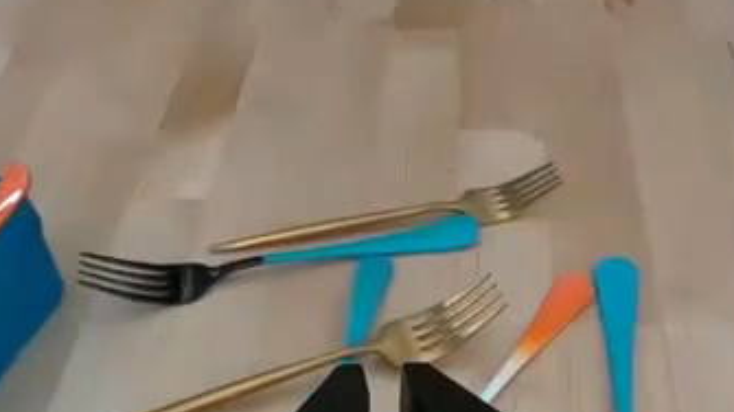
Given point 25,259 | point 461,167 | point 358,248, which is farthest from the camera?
point 461,167

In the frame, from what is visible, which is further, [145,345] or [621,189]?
[621,189]

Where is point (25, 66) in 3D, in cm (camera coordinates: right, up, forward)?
(-24.9, 10.1, 50.8)

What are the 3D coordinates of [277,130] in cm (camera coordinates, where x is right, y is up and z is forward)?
(-5.6, 4.6, 43.8)

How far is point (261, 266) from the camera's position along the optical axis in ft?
1.21

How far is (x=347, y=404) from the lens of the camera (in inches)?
3.41

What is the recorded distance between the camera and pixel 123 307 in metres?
0.36

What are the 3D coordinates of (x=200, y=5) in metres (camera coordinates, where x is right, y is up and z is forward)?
(-0.126, 0.150, 0.539)

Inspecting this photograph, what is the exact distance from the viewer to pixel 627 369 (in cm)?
31.3

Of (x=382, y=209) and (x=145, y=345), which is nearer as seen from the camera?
(x=145, y=345)

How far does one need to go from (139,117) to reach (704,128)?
0.34m

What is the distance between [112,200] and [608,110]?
29.3 centimetres

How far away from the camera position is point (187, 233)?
38.8 cm

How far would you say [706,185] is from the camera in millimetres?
383

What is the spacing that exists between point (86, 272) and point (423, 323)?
7.25 inches

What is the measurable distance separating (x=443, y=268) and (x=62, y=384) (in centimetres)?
19.6

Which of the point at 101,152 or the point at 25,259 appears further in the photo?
the point at 101,152

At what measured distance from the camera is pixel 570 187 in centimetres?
38.9

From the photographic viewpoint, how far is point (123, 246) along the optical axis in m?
0.39

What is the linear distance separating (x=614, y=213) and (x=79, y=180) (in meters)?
0.31

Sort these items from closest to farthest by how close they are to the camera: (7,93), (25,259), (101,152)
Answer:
(25,259) → (101,152) → (7,93)

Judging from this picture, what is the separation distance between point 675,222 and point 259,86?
0.26 metres

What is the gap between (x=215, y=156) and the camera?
0.43 metres
